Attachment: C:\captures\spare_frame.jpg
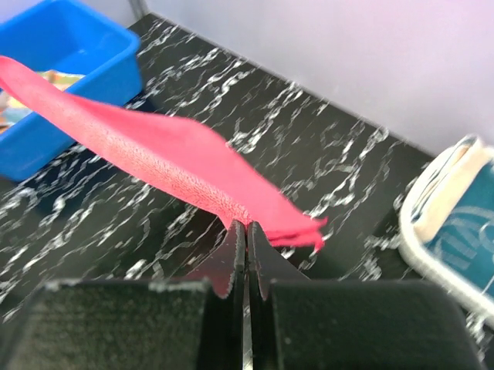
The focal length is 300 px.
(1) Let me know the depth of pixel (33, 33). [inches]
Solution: 27
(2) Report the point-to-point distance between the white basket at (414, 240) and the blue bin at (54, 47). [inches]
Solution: 35
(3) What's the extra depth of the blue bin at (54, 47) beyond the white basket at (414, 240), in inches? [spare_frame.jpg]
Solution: 12
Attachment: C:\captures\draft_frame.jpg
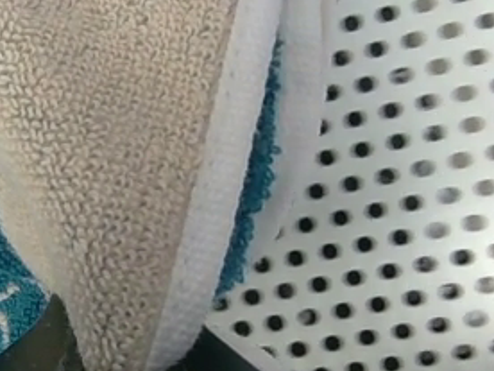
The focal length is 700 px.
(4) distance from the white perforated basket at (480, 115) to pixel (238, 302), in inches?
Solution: 4
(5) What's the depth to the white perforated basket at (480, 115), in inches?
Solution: 9
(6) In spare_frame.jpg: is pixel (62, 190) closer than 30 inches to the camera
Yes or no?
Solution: Yes
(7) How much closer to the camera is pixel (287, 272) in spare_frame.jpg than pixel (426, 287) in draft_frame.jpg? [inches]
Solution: 6
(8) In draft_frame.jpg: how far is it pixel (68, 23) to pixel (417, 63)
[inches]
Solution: 6
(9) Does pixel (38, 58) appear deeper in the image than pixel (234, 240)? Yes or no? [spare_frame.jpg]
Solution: Yes
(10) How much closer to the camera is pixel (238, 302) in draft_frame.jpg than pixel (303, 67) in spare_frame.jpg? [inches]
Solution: 16
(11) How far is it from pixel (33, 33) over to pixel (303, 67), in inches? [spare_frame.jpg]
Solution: 25
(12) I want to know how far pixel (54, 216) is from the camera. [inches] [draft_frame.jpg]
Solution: 4
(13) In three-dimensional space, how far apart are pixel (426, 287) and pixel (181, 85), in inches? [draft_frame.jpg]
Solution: 6
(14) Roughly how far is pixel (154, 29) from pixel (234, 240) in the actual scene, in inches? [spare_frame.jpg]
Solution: 35
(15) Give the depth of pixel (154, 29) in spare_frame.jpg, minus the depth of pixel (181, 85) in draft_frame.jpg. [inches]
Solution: 28
